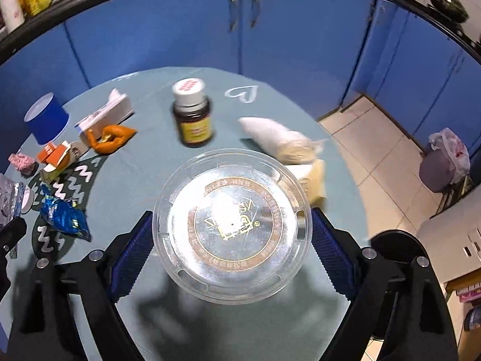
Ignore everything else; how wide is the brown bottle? ~0.039 m.
